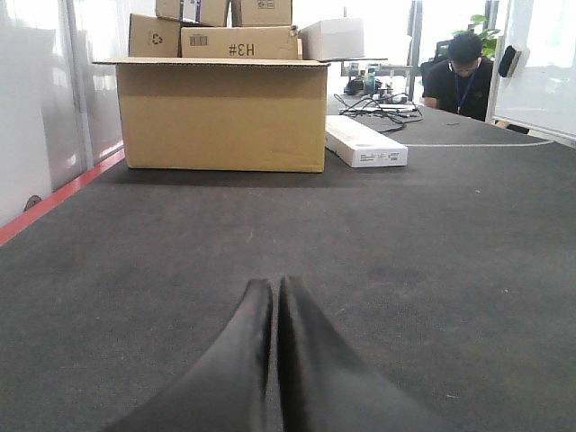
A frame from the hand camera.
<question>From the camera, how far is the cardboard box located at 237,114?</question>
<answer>Around 95.2 centimetres</answer>
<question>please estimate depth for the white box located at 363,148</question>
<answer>Around 104.8 centimetres</answer>
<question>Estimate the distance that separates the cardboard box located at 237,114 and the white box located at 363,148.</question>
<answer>Around 31.0 centimetres</answer>
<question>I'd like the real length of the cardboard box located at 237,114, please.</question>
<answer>Around 43.6 centimetres</answer>
